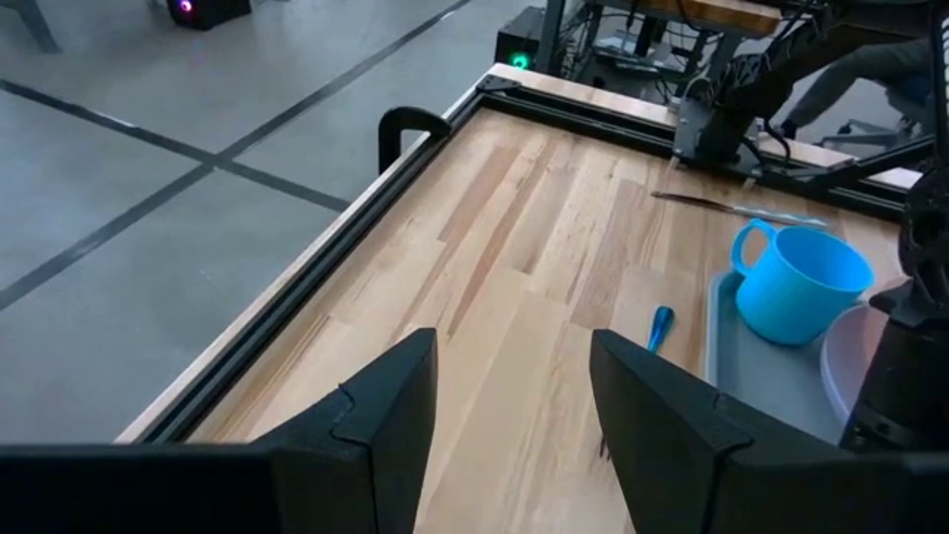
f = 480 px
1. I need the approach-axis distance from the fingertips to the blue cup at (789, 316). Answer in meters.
roughly 0.307 meters
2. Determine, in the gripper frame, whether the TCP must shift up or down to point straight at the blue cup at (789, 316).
down
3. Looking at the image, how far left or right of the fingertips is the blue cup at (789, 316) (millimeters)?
right by 279 millimeters
